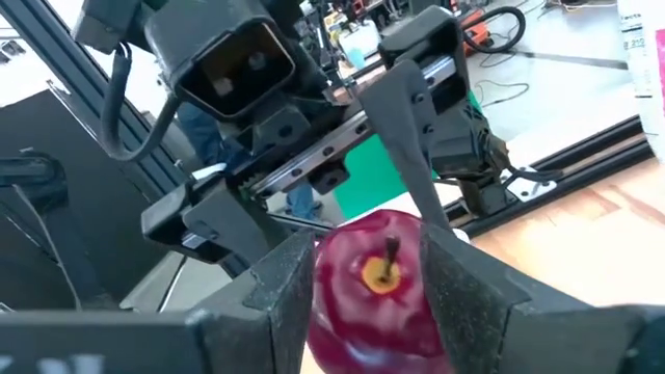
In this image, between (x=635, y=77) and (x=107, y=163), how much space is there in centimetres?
364.0

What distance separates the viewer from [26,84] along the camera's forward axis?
288.4 centimetres

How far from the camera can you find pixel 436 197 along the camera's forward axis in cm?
13.2

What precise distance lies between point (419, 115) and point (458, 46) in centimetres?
3.9

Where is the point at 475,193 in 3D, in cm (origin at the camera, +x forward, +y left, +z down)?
(47.1, -20.2, 1.2)

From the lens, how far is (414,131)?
5.49 inches

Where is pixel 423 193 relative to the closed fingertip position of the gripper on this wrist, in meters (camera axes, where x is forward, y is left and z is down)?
(0.024, -0.026, -0.015)

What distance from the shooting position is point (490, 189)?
0.468m

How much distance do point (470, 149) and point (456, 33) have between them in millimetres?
282

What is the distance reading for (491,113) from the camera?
97.34 inches

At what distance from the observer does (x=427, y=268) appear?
0.096 m

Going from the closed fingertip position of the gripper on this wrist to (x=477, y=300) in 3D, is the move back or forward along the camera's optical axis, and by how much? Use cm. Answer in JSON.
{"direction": "back", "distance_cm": 3.9}

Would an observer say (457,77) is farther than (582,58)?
No

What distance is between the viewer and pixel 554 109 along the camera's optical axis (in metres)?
2.126

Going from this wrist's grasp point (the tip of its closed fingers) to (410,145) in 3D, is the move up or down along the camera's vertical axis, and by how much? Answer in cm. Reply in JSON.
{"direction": "up", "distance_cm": 3.5}

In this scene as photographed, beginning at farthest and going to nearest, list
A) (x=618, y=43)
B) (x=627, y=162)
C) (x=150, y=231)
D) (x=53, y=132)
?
(x=53, y=132), (x=618, y=43), (x=627, y=162), (x=150, y=231)

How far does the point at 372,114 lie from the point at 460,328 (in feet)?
0.305

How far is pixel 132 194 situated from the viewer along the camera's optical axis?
323.1 cm

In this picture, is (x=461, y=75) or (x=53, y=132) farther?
(x=53, y=132)

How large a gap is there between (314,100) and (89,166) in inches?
138.45

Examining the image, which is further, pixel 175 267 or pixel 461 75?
pixel 175 267

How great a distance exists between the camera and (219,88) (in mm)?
143

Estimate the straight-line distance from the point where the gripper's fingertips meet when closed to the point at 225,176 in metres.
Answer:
0.087

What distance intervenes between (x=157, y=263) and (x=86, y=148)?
1.251 metres

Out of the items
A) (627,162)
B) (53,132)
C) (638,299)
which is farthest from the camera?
(53,132)

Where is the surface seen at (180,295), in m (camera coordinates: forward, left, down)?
(2.679, 1.207, 0.884)

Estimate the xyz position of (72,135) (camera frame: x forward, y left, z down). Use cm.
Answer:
(291.1, 226.2, -43.2)
